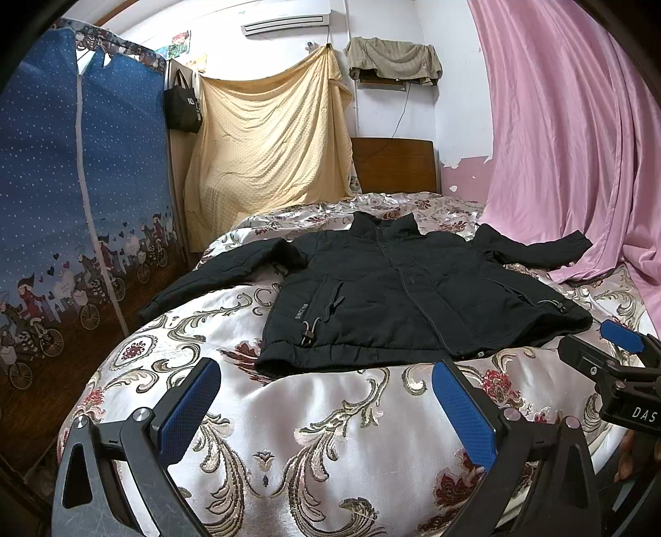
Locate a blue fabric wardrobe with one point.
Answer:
(82, 198)

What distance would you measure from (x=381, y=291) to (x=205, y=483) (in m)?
0.39

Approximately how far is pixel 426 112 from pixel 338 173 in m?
1.02

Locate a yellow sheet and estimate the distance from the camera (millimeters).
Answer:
(269, 140), 1486 millimeters

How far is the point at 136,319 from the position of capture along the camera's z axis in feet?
2.77

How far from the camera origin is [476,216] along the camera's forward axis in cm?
102.8

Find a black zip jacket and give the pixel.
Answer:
[396,301]

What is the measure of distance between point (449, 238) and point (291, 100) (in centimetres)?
159.4

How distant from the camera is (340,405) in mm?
185

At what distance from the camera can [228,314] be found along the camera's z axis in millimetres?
377

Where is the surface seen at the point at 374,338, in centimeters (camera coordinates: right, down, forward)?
(5.6, 5.9, 29.0)

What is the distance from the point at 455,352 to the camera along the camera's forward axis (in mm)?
271

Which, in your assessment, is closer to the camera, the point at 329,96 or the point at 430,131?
the point at 329,96

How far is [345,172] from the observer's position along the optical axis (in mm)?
1813

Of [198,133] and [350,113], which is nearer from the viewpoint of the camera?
[198,133]

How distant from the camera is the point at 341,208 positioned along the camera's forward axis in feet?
4.87

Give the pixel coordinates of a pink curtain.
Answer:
[578,144]

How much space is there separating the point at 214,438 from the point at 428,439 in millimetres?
154

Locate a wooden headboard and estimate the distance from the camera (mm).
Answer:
[396, 165], 1838 mm

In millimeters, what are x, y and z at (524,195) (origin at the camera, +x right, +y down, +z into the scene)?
(850, -399, 790)

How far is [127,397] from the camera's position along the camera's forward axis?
16.0cm

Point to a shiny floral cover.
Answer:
(330,446)

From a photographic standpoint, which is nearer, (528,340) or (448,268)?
(528,340)
